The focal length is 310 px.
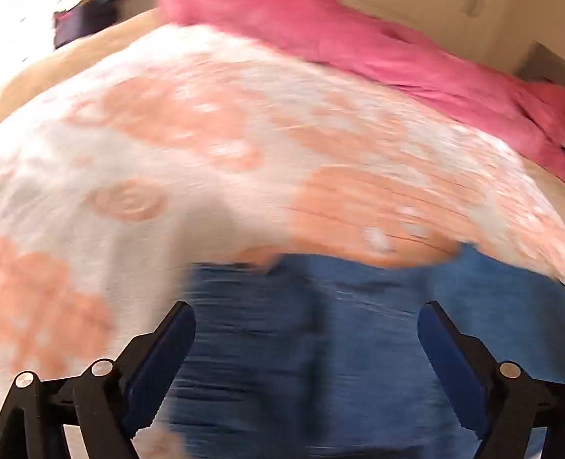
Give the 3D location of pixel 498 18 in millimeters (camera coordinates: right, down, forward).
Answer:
(1977, -1994, 1811)

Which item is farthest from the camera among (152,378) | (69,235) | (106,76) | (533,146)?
(533,146)

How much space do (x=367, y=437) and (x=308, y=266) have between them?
4.64 inches

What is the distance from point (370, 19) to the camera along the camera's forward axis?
1224 millimetres

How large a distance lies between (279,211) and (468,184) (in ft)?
1.149

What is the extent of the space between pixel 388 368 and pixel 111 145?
0.318 metres

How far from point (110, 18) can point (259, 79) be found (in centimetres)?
139.6

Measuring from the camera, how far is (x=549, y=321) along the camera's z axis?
0.802ft

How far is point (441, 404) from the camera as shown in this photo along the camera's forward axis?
0.549 ft

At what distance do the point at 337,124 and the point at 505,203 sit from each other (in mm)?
331

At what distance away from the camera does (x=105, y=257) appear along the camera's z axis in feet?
0.633

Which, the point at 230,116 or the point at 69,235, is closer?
the point at 69,235

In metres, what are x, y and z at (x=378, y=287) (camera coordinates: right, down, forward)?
(0.071, 0.043, 0.218)

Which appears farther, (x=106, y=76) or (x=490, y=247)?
(x=106, y=76)

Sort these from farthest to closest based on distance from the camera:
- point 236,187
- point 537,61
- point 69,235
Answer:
point 537,61, point 236,187, point 69,235

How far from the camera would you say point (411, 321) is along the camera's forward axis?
0.207m

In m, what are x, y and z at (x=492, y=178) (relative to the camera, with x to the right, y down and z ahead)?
(0.411, -0.100, 0.496)

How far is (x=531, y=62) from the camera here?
139.7 centimetres

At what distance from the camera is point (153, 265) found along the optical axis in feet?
0.661

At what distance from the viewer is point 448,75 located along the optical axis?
0.719 metres

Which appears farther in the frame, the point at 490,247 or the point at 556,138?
the point at 556,138

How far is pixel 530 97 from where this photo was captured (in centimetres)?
84.1

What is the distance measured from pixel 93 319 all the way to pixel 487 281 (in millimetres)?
336
